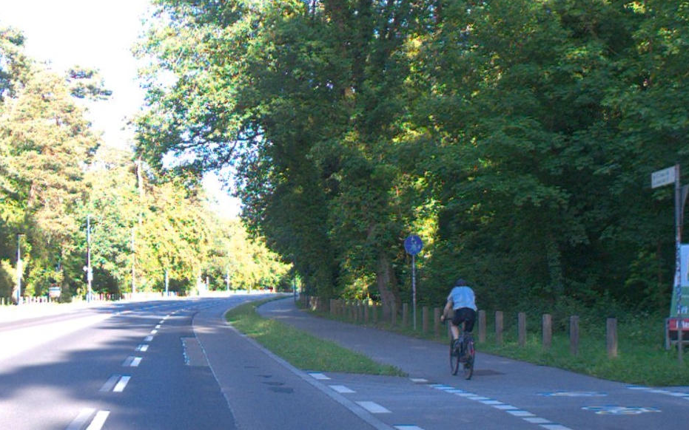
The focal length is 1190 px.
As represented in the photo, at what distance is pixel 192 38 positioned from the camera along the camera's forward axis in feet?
150

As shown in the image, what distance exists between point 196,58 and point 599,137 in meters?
20.5

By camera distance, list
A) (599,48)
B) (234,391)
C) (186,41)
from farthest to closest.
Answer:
(186,41) → (599,48) → (234,391)

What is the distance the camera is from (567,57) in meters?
30.0

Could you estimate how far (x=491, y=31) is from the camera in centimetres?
3101

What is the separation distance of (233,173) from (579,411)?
4984cm

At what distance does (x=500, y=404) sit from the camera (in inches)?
625

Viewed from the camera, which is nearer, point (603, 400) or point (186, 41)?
point (603, 400)

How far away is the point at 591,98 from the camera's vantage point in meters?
29.6

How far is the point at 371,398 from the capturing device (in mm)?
16836

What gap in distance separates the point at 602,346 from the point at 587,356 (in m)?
2.72

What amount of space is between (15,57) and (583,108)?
4176 centimetres

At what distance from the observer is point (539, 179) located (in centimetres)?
3105

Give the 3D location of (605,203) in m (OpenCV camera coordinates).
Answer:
(6.54, -0.25, 31.10)

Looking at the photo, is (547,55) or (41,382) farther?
(547,55)

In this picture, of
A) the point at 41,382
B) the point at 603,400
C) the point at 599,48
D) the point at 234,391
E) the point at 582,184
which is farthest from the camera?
the point at 582,184

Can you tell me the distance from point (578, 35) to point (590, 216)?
17.6ft

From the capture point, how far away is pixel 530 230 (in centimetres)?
3368

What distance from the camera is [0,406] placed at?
14964 millimetres

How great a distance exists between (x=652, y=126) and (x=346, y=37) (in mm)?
20302

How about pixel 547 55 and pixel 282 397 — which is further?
pixel 547 55

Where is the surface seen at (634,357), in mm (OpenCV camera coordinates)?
(4971, 2349, 21087)

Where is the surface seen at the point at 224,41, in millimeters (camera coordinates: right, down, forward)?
(-4370, -5994, 43550)
